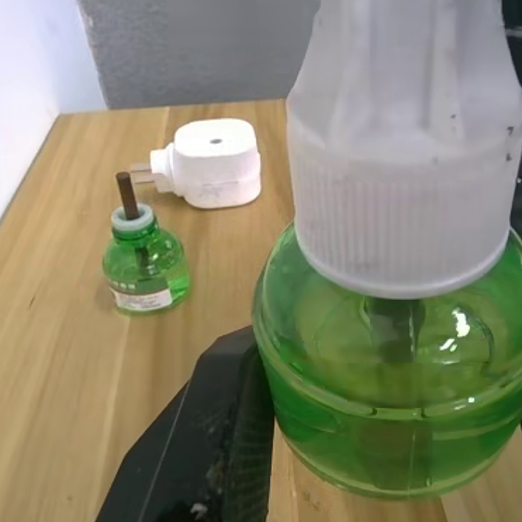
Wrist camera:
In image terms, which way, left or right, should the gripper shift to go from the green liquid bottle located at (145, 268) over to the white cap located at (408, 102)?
Right.
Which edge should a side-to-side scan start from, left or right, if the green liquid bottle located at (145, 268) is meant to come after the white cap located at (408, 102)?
Right.
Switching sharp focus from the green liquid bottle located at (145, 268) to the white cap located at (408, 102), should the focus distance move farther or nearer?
Nearer.
